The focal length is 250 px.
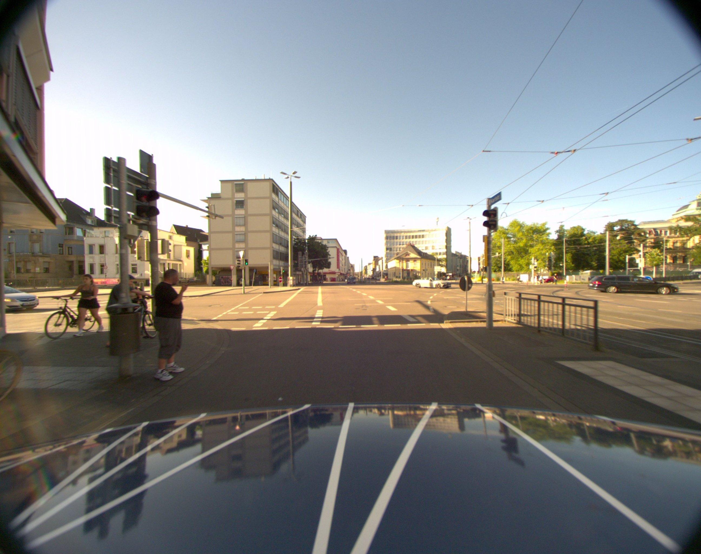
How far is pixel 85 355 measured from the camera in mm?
5471

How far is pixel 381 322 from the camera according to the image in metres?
8.66

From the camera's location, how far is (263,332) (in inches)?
308

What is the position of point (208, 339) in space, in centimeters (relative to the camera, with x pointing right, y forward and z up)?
(-414, 708, -170)

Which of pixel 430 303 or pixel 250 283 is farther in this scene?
pixel 250 283

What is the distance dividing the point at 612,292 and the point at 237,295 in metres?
30.9

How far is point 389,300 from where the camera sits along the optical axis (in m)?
15.9

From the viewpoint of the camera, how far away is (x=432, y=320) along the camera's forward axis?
8.91m

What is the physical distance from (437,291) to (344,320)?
16175mm

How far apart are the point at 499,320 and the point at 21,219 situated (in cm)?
1322

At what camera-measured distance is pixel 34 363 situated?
493 cm

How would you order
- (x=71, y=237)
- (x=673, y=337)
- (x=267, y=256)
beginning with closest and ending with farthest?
(x=673, y=337) < (x=267, y=256) < (x=71, y=237)

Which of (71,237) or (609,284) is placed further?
(71,237)

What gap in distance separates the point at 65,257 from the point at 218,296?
54.4m

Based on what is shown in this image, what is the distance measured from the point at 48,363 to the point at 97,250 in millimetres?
58424

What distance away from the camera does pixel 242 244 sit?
1779 inches

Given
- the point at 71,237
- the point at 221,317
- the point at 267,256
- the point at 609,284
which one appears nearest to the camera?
the point at 221,317

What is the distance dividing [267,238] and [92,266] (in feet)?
134

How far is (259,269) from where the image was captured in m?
48.8

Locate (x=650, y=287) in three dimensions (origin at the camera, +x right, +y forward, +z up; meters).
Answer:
(22.41, 18.49, -0.62)

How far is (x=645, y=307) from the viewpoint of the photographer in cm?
1136

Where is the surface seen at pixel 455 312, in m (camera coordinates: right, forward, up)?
(4.46, 10.55, -1.39)
